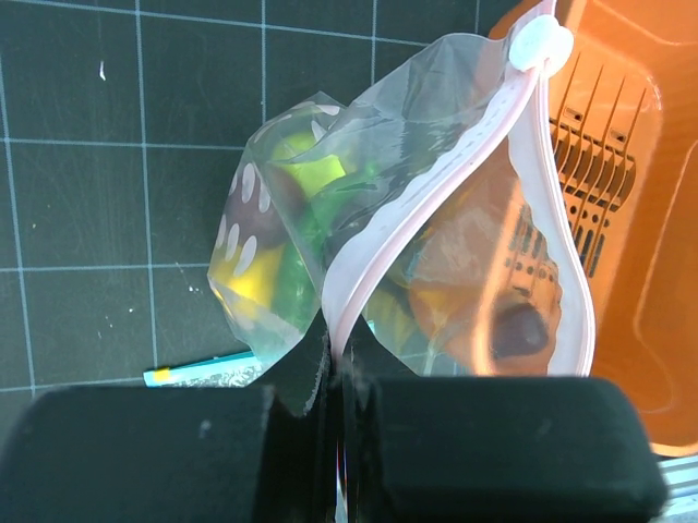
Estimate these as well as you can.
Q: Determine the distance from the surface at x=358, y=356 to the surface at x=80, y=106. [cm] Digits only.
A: 38
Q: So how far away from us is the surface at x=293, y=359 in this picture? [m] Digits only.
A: 0.10
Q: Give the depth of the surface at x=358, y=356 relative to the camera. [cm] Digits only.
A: 10
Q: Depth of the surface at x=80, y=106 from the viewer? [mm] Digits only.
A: 354
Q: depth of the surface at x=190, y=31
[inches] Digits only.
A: 14
